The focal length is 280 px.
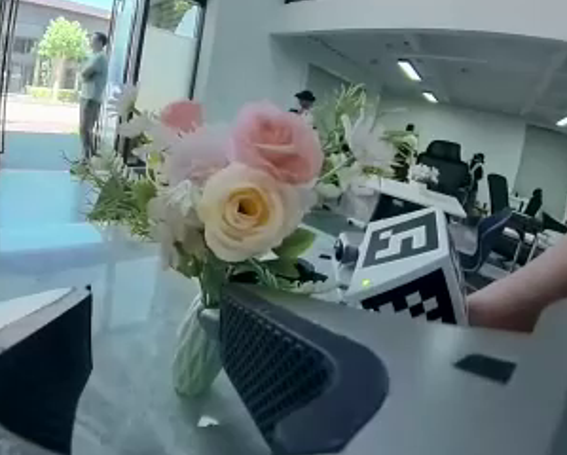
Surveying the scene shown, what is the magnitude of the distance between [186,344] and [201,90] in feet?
12.430

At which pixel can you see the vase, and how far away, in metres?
(201, 349), 0.290 metres

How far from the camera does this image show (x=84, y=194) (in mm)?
2320

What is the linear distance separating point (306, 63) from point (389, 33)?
71.63 inches

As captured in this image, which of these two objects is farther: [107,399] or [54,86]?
[54,86]

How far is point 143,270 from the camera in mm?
498

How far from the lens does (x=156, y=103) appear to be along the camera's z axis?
10.537 feet

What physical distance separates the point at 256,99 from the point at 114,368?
443.0 centimetres

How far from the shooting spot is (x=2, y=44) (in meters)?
1.475

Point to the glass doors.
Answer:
(38,63)

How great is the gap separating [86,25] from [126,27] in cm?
52.1

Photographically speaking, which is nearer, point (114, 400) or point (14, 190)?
point (114, 400)

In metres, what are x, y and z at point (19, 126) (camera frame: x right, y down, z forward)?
(-2.806, -1.006, 2.071)

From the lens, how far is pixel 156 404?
28.9 centimetres

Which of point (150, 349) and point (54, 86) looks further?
point (54, 86)

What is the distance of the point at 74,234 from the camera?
1.671 feet

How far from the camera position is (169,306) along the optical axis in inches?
17.40

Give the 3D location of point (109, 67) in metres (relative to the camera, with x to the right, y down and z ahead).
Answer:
(-2.027, -1.951, 2.664)

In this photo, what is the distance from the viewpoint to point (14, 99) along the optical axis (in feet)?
6.202
